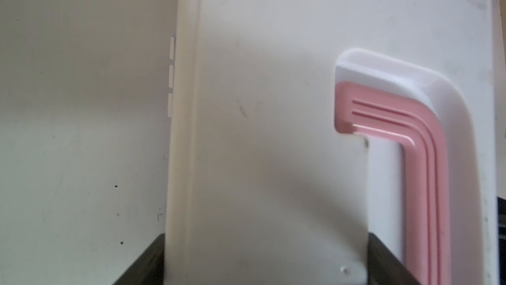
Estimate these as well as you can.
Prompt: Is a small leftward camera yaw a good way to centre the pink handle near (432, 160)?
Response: no

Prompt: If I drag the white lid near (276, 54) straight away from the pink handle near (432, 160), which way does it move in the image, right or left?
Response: left

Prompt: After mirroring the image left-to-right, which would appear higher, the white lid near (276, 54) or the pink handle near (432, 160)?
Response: the white lid

